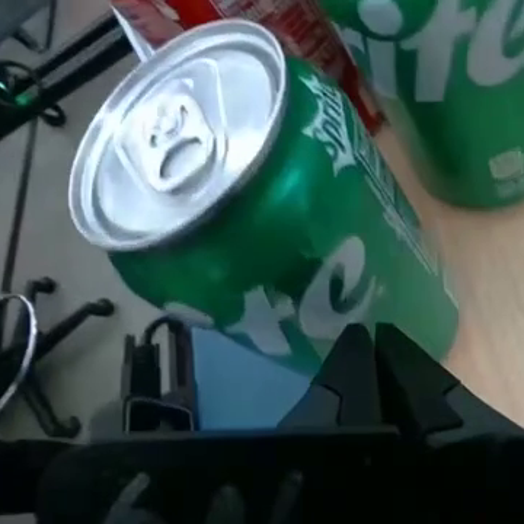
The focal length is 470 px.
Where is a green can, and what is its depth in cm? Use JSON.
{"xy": [240, 204], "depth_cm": 9.1}
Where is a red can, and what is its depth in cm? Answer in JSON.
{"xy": [302, 44], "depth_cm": 18.0}
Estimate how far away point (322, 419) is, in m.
0.06
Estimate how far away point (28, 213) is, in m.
2.02
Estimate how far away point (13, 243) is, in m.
1.97
